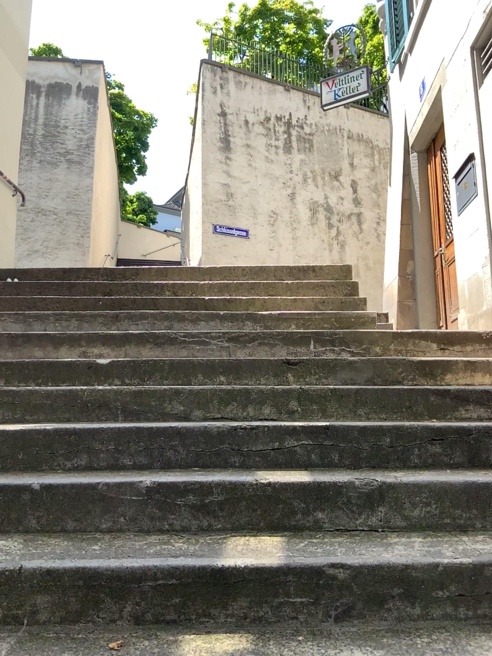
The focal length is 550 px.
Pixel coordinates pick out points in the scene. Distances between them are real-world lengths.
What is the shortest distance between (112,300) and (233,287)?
842 millimetres

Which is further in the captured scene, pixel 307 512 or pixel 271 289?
pixel 271 289

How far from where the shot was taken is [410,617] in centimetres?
143

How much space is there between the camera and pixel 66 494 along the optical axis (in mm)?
1812

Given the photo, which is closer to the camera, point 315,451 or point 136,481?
point 136,481

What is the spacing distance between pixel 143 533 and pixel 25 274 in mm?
3072

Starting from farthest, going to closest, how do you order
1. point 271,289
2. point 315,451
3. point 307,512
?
point 271,289 > point 315,451 > point 307,512

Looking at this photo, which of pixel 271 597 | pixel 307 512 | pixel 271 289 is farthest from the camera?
pixel 271 289

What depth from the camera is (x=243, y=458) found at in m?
2.08

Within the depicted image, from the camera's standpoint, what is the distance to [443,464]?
2.04m

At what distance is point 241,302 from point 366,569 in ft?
7.50

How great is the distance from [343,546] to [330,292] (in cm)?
240

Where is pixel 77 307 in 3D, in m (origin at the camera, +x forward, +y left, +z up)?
(3.54, 1.10, 0.12)

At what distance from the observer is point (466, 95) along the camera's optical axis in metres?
4.47

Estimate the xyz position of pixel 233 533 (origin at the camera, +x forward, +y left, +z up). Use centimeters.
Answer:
(171, 4, -65)

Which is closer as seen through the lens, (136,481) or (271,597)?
(271,597)

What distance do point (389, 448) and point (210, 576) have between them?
94 centimetres

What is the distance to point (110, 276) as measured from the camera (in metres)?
4.18

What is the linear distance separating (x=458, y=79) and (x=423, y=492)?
4.03 metres

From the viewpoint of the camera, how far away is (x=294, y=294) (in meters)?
3.72

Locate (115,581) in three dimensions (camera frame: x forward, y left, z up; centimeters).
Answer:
(146, 35, -68)

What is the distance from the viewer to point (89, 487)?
183cm

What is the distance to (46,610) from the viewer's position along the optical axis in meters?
1.42
